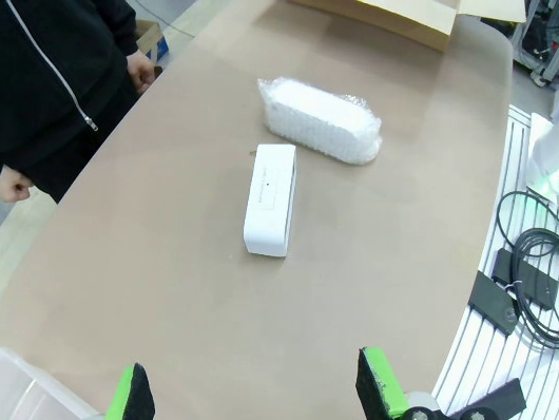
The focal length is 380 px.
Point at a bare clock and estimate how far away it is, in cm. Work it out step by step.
Position in the image: (270, 202)
Opposite edges: (264, 254), (275, 144)
Apparent span = sqrt((275 - 264)^2 + (254 - 144)^2) = 111 px
True span ≈ 13.9 cm
Depth = focal length * true span / apparent span = 380 * 13.9 / 111 = 47.6 cm
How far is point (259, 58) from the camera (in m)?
0.613
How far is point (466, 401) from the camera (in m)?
0.518
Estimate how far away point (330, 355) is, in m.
0.438
